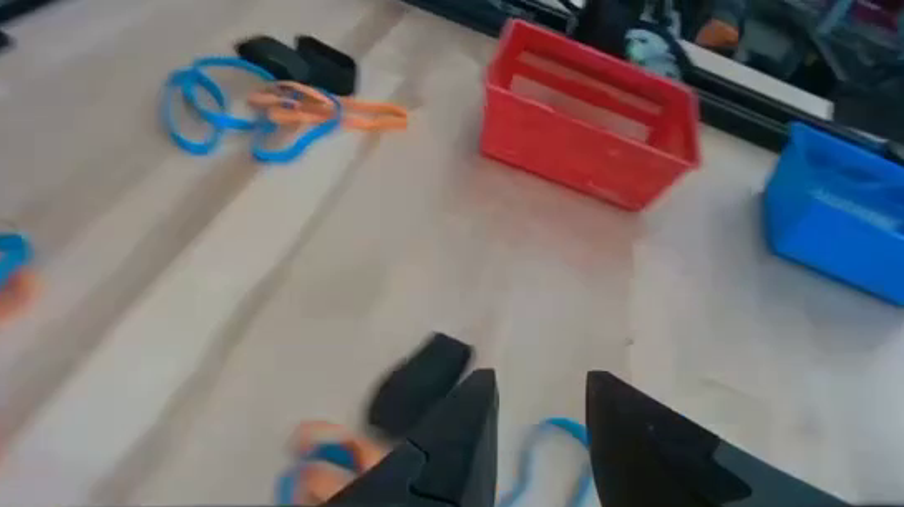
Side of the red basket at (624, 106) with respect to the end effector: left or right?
right
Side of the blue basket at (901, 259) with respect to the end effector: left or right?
right
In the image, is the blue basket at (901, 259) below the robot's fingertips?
no
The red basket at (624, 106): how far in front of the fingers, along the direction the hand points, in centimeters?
36.8
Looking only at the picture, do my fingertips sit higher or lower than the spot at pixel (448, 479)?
higher
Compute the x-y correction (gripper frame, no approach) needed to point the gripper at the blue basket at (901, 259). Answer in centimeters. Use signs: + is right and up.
(28.0, -5.0)
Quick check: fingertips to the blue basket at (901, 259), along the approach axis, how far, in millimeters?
269
